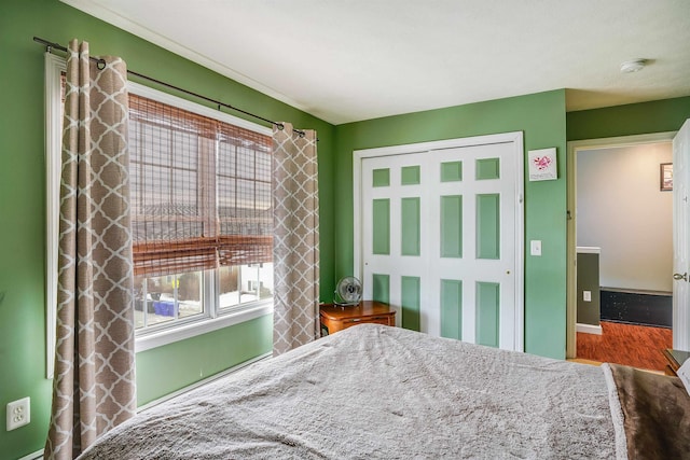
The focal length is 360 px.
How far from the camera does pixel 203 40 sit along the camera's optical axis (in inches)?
86.6

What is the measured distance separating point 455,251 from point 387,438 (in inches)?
99.8

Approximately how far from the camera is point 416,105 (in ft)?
11.0

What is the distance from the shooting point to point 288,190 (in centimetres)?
306

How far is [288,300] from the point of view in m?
2.98

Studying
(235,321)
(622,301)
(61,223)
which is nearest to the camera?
(61,223)

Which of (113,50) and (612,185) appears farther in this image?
(612,185)

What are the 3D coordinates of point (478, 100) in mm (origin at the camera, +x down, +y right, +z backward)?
(-1146, 1179, -3207)

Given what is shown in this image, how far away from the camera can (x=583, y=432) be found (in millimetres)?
1069

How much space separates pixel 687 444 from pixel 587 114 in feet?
10.8

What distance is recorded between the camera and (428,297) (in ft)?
11.5

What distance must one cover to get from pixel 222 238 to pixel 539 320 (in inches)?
104

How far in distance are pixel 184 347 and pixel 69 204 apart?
3.75 feet

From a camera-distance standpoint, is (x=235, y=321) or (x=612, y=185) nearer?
(x=235, y=321)

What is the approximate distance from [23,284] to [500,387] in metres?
2.12

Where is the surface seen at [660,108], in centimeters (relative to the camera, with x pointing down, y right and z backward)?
(-106, 273, -314)

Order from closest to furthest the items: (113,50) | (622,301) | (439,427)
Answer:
(439,427)
(113,50)
(622,301)

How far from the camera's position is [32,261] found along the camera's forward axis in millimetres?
1700

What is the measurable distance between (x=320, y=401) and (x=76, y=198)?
148cm

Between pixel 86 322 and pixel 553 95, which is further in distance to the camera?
pixel 553 95

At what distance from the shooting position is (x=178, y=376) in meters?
2.31

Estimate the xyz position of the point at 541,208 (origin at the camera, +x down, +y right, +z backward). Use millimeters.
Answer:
(-179, 1633, -3006)

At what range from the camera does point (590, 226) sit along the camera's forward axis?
5.48m
